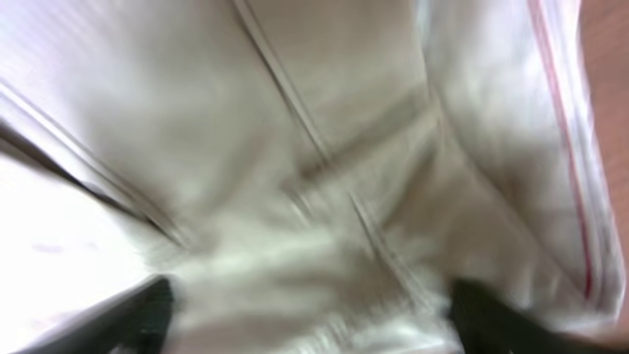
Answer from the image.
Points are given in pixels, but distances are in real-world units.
the spot at pixel [416, 226] ↔ the spot at pixel [467, 106] distance: 63 millimeters
nearer to lens (the spot at pixel [260, 167] / the spot at pixel [416, 226]): the spot at pixel [260, 167]
the spot at pixel [235, 303] camera distance: 191 millimeters
